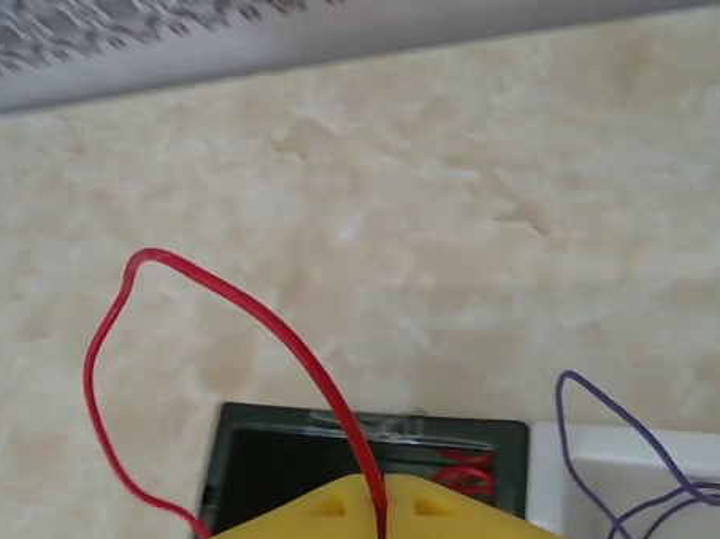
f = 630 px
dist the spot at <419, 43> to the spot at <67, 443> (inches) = 12.9
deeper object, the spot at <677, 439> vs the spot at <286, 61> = spot at <286, 61>
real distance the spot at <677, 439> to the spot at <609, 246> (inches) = 5.0
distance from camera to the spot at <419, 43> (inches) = 15.2
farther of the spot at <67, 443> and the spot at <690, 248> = spot at <67, 443>
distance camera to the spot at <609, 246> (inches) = 11.0
